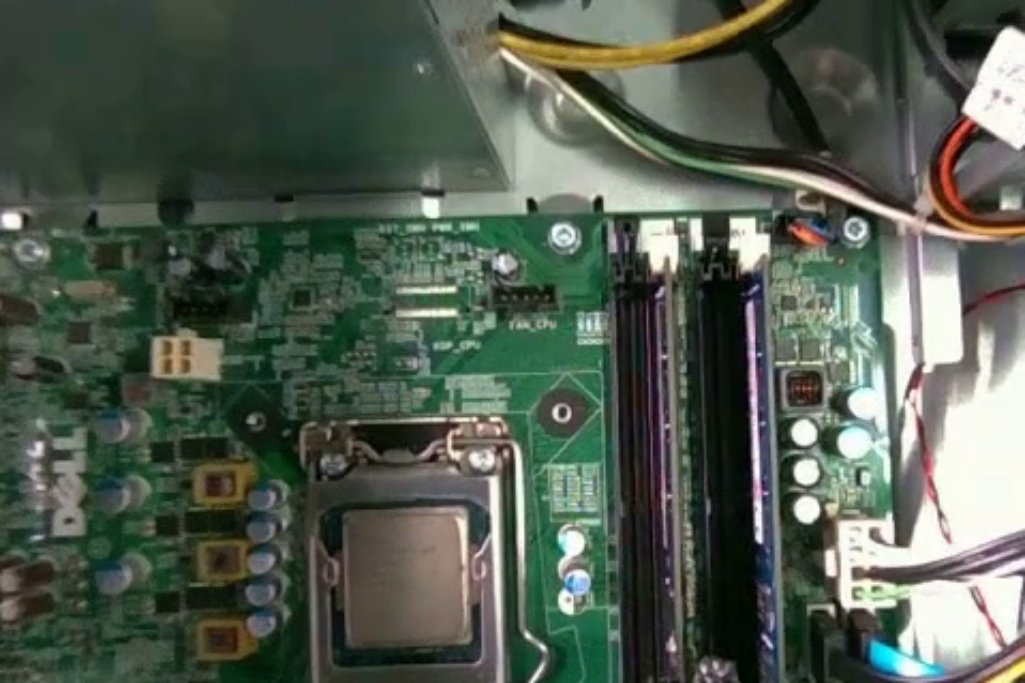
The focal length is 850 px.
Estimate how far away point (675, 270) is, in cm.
20.2
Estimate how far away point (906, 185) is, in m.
0.222
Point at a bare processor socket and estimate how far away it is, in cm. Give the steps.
Pixel: (405, 577)
Opposite edges: (404, 507), (409, 646)
Size in the image = sqrt((409 - 404)^2 + (646 - 507)^2) = 139 px
Physical size: about 3.3 cm
Depth = focal length * physical size / size in the image = 850 * 3.3 / 139 = 20.2 cm
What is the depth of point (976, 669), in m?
0.161
